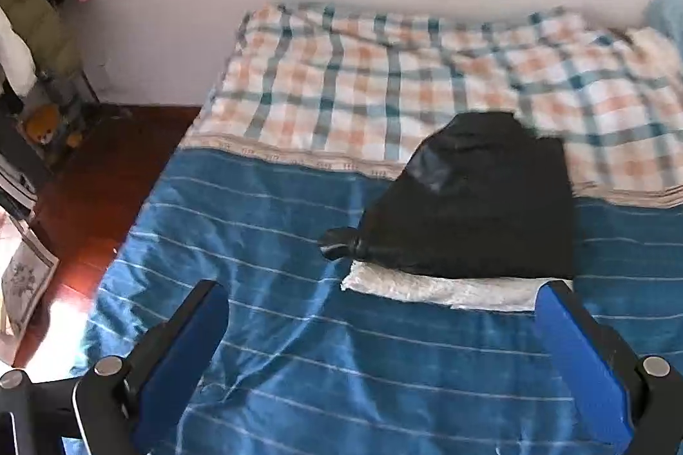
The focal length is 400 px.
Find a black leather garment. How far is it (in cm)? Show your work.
Location: (481, 201)
Edges: (446, 125), (446, 277)
Span in pixels = 277 − 125 = 152 px
Real span ≈ 22.0 cm
Depth = focal length × real span ÷ span in pixels = 400 × 22.0 ÷ 152 = 57.9 cm
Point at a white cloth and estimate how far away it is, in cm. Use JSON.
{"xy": [467, 294], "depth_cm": 50.5}
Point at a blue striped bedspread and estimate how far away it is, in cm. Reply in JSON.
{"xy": [428, 430], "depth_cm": 42.9}
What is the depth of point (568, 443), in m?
0.402
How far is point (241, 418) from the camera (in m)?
0.442
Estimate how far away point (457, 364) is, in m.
0.489
